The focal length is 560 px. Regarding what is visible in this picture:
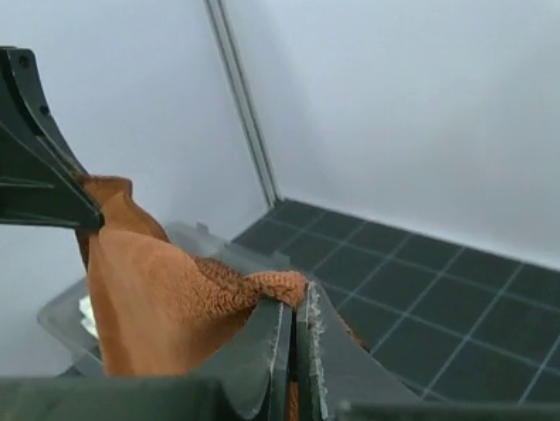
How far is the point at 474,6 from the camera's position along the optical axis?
73.7 cm

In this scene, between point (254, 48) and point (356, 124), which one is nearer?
point (356, 124)

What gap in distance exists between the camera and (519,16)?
70.3 centimetres

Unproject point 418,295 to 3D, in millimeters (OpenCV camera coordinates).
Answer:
(223, 136, 875)

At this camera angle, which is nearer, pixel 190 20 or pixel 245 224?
pixel 190 20

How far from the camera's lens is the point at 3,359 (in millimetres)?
926

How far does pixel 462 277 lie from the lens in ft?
2.898

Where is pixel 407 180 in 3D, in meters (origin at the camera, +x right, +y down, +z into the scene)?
(0.228, -0.053, 0.982)

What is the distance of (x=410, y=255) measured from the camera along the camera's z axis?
962 millimetres

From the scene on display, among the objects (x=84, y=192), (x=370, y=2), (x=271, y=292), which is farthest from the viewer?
(x=370, y=2)

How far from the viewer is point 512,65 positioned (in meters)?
0.744

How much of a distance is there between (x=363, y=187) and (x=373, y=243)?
0.375ft

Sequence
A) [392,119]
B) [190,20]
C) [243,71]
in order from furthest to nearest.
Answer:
[243,71]
[190,20]
[392,119]

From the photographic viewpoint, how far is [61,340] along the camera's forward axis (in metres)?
0.912

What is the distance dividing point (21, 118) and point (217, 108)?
31.52 inches

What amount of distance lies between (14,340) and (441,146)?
0.775m

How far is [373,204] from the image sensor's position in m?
1.073

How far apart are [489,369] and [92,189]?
0.595 meters

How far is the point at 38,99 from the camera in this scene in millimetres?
352

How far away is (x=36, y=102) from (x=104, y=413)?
35.4 cm

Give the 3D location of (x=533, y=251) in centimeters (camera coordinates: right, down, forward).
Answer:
(40.9, 6.6, 87.1)

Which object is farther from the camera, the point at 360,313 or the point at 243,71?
the point at 243,71

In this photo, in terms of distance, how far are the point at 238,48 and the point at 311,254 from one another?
426 mm
